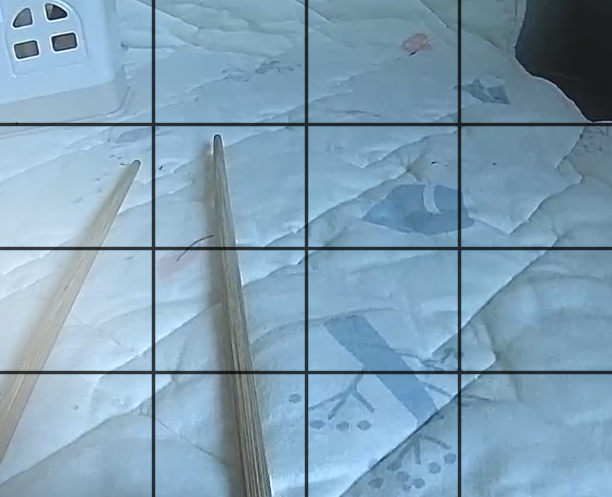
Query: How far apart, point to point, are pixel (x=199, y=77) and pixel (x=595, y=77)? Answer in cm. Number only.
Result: 35.3
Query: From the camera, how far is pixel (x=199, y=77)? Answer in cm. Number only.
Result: 38.9
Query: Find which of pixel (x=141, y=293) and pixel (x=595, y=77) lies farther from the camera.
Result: pixel (x=595, y=77)
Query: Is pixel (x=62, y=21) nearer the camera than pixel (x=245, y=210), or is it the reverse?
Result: pixel (x=245, y=210)
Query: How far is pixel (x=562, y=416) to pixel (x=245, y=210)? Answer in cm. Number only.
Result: 14.0
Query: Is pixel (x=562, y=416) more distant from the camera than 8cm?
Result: yes
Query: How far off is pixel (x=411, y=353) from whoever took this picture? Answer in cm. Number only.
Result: 16.6
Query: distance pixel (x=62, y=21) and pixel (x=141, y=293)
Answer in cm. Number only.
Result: 19.6
